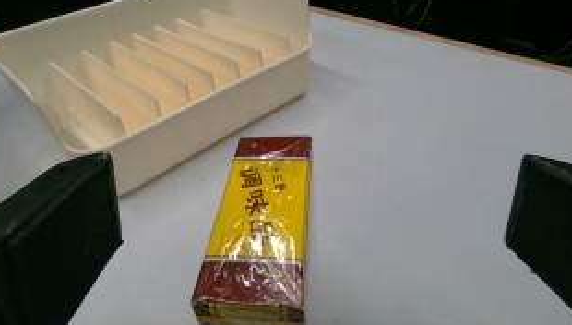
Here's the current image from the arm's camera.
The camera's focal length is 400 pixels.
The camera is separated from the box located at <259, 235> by 9.2 centimetres.
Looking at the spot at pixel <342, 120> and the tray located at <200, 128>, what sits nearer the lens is the tray located at <200, 128>.
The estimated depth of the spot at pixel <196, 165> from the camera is 30.0 centimetres.
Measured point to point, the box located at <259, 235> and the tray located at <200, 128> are 21.2 centimetres apart.
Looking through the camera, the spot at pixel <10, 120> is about 36.1 centimetres away.
